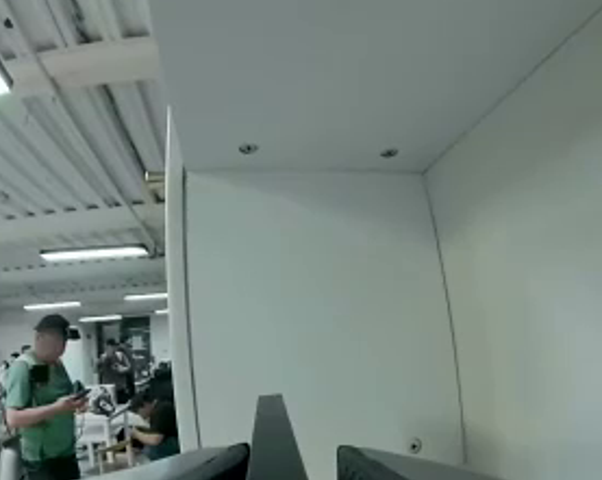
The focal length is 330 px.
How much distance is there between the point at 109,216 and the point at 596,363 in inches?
142.98

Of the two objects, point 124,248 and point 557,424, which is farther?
point 124,248

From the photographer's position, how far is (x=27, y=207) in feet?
8.890

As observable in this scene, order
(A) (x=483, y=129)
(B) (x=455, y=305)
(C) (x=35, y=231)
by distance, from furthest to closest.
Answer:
(C) (x=35, y=231), (B) (x=455, y=305), (A) (x=483, y=129)

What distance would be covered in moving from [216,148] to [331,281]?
0.149 metres

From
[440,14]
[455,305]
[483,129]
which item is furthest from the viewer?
[455,305]

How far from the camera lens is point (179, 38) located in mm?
163

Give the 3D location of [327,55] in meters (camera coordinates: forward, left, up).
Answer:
(0.189, -0.015, 0.111)

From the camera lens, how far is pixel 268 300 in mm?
268

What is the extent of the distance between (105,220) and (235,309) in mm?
3421

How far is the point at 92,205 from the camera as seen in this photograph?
295.9 cm

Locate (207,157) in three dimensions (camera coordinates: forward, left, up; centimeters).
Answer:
(27.7, 7.9, 7.2)

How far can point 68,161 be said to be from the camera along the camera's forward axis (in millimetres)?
2260

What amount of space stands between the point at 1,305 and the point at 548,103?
5.033m

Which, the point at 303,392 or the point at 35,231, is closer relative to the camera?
the point at 303,392

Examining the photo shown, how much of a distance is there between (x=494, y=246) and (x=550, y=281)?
59mm

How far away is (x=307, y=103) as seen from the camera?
229mm

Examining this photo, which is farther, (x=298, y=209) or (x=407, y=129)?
(x=298, y=209)

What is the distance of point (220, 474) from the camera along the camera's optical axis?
73 mm

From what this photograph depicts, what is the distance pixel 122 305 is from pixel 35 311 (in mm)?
1288

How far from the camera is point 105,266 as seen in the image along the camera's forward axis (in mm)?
3494

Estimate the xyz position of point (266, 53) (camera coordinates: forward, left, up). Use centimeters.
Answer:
(18.3, 2.0, 11.0)

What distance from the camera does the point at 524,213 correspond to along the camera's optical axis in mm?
213
